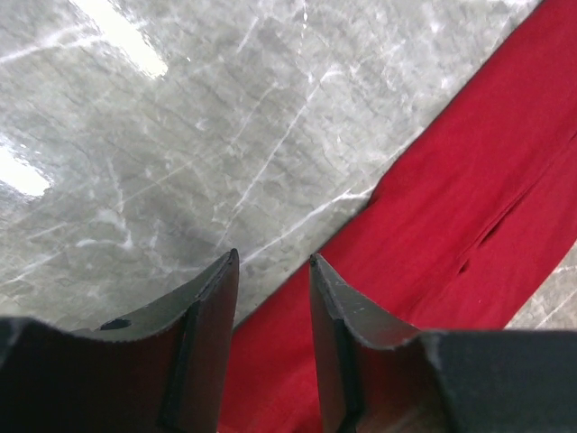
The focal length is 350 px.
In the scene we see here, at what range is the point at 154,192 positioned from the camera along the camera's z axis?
17.4 centimetres

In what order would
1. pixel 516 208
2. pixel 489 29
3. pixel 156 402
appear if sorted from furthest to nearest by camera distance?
pixel 516 208 → pixel 489 29 → pixel 156 402

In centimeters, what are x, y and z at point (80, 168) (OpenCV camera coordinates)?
(-9.3, -2.3, 15.7)

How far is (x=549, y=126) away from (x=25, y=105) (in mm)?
370

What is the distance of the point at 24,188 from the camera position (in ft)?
0.492

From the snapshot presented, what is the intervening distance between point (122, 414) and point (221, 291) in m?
0.057

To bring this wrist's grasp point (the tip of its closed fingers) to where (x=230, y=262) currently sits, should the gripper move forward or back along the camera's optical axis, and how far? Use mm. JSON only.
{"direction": "back", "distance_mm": 21}

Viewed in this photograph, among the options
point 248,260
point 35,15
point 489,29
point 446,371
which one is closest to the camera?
point 446,371

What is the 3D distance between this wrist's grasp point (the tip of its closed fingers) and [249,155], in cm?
6.9

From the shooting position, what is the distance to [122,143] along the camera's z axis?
16.2cm

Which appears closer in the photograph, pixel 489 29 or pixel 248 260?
pixel 248 260

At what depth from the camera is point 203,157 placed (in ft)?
0.593

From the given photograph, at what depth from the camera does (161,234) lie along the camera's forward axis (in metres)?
0.182

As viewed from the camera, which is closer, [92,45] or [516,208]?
[92,45]

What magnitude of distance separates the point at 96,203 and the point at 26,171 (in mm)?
30

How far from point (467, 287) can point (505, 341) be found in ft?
1.023

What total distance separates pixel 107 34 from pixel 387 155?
171 millimetres

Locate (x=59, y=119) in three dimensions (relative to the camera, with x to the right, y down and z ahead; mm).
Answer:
(-97, -42, 149)

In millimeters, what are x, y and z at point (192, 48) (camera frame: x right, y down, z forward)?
(-44, -80, 165)

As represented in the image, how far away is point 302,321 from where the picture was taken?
9.06 inches

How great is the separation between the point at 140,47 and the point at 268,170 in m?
0.086

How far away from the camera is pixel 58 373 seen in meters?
0.040

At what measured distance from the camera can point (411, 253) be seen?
0.265m

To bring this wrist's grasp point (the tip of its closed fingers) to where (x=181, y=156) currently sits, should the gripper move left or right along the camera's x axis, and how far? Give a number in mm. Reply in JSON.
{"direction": "left", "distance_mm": 47}

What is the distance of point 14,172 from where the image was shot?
14.7cm

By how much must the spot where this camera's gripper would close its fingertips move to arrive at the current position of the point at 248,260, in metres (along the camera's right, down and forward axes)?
(-0.017, 0.007, 0.060)
